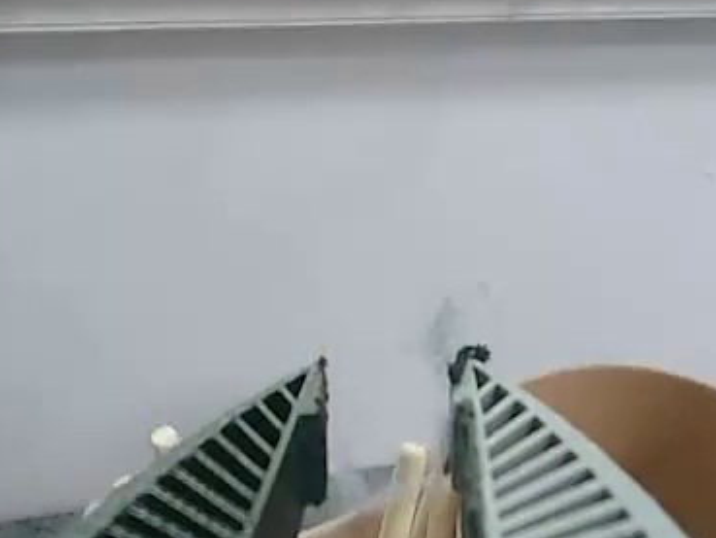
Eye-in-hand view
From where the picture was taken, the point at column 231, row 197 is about 15.2 inches away.
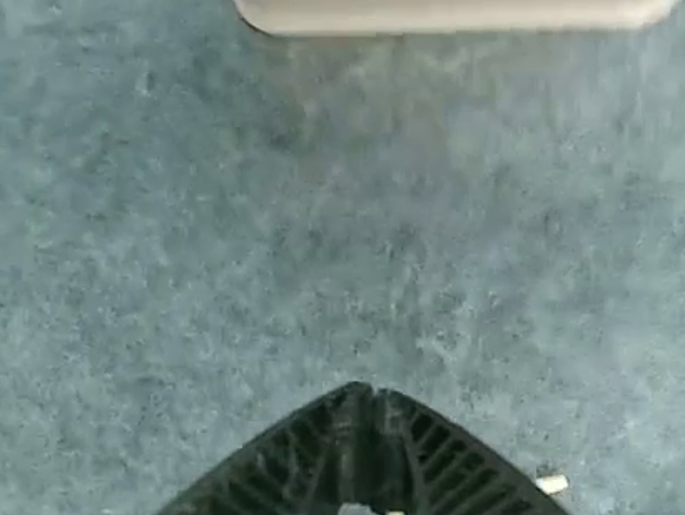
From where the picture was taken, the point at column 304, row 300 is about 9.6 inches away.
